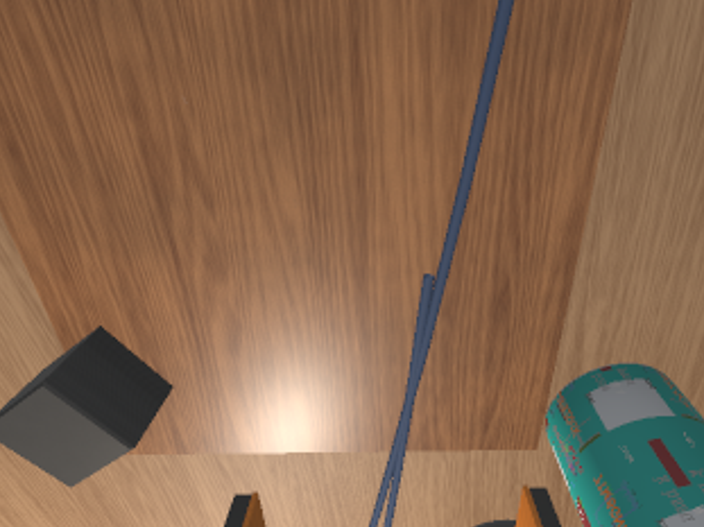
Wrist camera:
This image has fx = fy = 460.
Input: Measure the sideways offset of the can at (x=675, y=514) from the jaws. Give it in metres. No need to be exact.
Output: right: 0.11 metres
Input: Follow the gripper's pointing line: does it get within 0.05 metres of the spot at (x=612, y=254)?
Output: no
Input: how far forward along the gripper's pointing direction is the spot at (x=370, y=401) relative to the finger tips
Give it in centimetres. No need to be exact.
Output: 12 centimetres
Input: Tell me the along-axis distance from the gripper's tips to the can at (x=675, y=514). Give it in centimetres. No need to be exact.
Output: 3 centimetres
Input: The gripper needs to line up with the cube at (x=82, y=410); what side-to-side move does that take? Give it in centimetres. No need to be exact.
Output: left: 14 centimetres
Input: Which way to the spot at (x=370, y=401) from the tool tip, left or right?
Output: left
